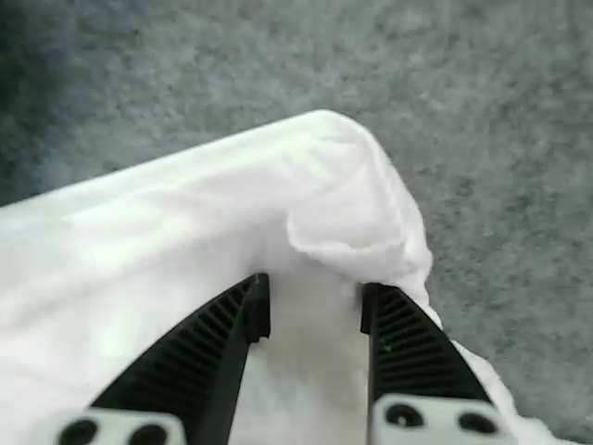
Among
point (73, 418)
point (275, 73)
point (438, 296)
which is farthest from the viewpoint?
point (438, 296)

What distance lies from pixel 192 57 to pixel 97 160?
0.034 metres

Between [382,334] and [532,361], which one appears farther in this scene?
[532,361]

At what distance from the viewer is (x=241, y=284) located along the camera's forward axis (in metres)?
0.116

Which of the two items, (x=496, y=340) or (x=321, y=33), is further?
(x=496, y=340)

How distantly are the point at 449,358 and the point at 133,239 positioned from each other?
8.1 centimetres

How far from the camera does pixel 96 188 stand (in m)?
0.105

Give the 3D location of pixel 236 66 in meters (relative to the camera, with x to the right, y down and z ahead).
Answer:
(-0.011, -0.034, 0.093)

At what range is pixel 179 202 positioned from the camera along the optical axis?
0.106m

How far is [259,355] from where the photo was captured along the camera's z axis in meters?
0.128

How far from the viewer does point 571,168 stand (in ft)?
0.334

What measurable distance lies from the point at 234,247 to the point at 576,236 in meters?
0.090

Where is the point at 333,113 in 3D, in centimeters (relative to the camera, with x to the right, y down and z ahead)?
(1.1, -2.4, 9.7)

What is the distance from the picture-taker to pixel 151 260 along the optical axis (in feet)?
0.371

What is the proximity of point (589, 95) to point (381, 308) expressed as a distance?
0.223 feet

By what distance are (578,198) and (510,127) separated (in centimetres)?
2.8

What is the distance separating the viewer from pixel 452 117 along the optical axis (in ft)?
0.317

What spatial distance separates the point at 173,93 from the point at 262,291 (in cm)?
5.5

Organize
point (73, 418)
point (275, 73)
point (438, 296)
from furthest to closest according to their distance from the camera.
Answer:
1. point (438, 296)
2. point (275, 73)
3. point (73, 418)

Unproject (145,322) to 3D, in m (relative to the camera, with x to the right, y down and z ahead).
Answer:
(-0.041, 0.030, 0.122)

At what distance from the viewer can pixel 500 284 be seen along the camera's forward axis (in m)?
0.116

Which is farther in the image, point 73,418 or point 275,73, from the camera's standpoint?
point 275,73

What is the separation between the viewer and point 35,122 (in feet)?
0.325
